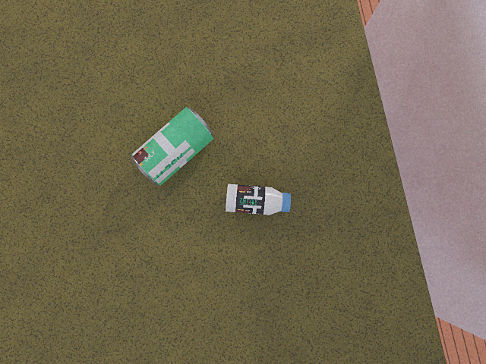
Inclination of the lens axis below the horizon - 84 degrees
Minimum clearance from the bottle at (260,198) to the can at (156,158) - 69 mm
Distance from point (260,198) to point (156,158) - 168 mm
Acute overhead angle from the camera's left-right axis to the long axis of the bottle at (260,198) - 5 degrees
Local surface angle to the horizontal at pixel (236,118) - 0 degrees
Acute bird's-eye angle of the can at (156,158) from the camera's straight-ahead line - 49 degrees
